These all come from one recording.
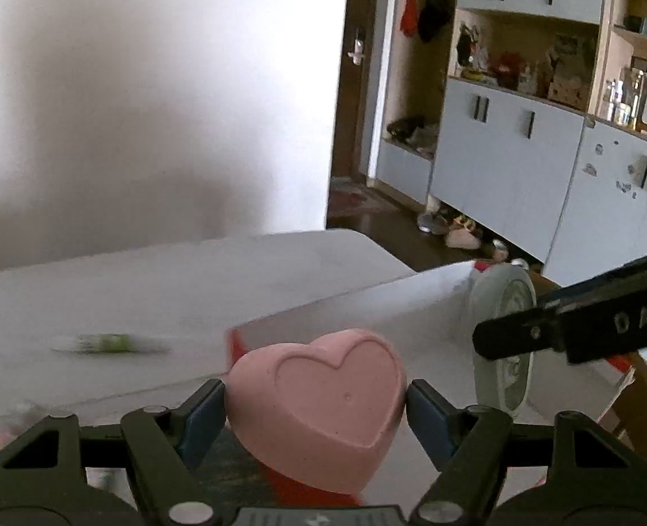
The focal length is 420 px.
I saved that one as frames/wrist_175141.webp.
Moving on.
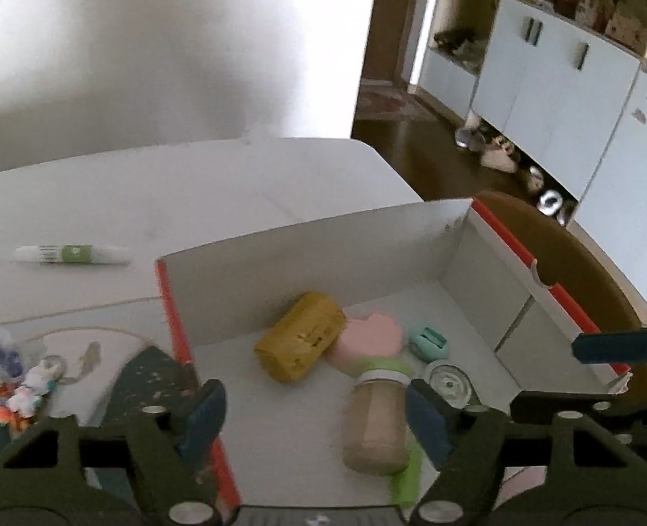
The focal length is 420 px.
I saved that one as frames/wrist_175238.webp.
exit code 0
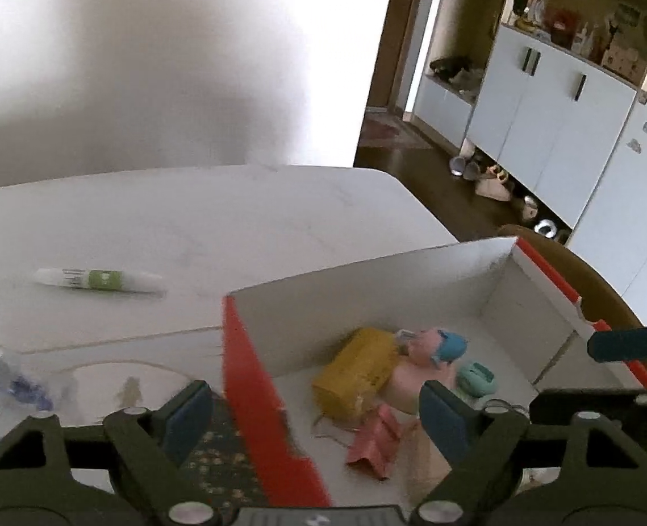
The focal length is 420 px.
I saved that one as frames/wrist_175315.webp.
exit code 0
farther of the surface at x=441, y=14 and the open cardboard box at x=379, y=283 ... the surface at x=441, y=14
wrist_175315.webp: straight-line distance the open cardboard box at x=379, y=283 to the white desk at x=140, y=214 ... 31.4 centimeters
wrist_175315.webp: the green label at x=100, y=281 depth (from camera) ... 36.1 centimeters
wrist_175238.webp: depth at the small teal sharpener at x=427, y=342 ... 35.1 centimeters
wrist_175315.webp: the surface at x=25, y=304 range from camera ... 33.9 centimeters
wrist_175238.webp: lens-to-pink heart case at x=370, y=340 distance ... 34.3 centimeters
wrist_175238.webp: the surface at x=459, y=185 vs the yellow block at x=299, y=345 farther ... the surface at x=459, y=185
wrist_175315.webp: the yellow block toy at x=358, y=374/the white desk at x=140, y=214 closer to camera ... the yellow block toy
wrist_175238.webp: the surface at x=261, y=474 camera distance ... 27.1 centimeters
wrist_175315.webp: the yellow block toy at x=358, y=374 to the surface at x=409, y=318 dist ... 9.0 centimeters
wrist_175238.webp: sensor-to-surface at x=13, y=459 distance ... 6.3 centimeters
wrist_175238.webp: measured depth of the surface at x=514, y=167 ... 220.7 centimeters
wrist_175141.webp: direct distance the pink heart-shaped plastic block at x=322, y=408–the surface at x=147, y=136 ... 117.2 centimeters
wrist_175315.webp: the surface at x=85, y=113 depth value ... 99.6 centimeters
